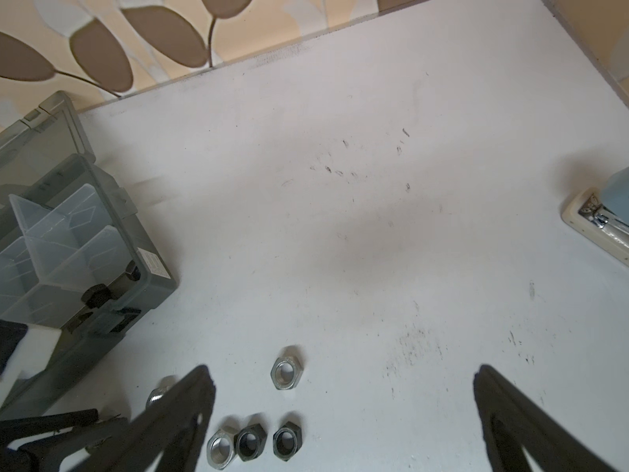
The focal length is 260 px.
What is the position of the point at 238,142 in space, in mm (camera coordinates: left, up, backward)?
(96, 113, -353)

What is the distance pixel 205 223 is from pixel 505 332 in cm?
32.1

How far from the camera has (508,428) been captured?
0.243ft

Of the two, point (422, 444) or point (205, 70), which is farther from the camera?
point (205, 70)

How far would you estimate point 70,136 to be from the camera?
42.7 centimetres

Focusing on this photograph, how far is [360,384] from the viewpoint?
22.6 cm

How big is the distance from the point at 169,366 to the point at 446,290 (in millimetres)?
274

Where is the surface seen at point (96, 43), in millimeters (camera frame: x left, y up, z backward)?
(299, 250, -396)

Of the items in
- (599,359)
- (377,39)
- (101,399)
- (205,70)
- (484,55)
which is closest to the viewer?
(599,359)

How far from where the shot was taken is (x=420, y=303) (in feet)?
0.766

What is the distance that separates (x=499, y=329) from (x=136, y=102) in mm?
549

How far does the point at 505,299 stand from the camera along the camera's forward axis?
21.6 cm

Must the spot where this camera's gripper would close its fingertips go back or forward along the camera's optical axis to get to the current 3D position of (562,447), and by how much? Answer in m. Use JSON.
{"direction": "back", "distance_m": 0.038}

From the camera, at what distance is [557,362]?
0.193 metres

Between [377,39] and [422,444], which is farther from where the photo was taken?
[377,39]

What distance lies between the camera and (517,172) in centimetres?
24.9

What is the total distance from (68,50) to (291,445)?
0.544 metres

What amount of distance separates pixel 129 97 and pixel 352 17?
38.2 centimetres

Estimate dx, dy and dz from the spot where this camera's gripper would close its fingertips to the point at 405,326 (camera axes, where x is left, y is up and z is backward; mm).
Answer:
(-72, -26, -135)

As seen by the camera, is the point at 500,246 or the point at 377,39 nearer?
the point at 500,246

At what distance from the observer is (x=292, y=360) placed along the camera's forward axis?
23.7cm

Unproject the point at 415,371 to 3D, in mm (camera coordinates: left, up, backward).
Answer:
(-87, -106, -217)

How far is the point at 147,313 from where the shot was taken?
0.301 metres

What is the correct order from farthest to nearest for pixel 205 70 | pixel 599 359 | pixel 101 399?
pixel 205 70
pixel 101 399
pixel 599 359

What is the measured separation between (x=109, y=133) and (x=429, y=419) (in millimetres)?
525

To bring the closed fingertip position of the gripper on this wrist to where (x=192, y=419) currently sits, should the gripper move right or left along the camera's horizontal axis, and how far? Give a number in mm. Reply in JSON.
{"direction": "left", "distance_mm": 50}

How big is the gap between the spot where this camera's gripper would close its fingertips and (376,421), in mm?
155
